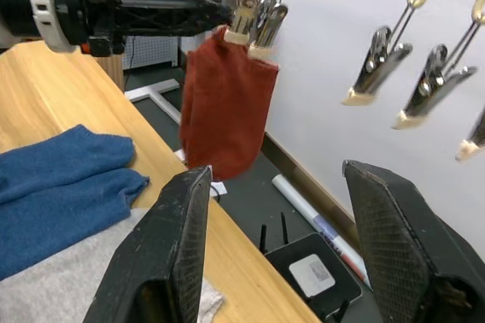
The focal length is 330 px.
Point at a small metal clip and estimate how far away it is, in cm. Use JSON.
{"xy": [385, 55], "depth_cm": 20.1}
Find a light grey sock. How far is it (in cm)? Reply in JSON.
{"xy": [38, 306], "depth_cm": 26.0}
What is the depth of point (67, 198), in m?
0.339
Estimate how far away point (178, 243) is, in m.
0.065
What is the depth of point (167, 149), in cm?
42.7
